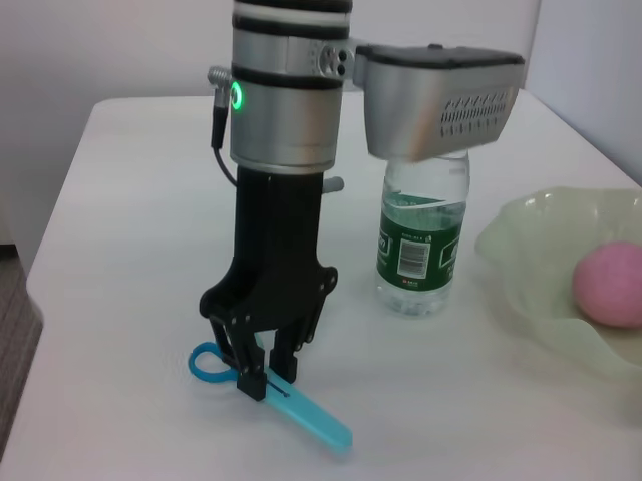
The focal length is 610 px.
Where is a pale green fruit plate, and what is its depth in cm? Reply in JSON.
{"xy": [541, 270], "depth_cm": 49.9}
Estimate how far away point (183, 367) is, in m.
0.42
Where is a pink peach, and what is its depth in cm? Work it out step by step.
Pixel: (609, 285)
Edge pixels: (606, 244), (606, 325)
Span in pixels = 325 − 244 = 81 px
Real span ≈ 6.0 cm
Distance = focal length × real span / span in pixels = 610 × 6.0 / 81 = 45.2 cm
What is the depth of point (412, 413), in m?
0.39
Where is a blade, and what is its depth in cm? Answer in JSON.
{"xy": [312, 420], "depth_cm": 37.3}
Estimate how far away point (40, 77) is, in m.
0.80
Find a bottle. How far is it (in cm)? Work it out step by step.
Pixel: (422, 247)
Edge pixels: (380, 228), (458, 235)
Span in pixels = √((458 − 380)² + (235 − 228)²) = 78 px
Real span ≈ 5.5 cm
Distance = focal length × real span / span in pixels = 610 × 5.5 / 78 = 43.0 cm
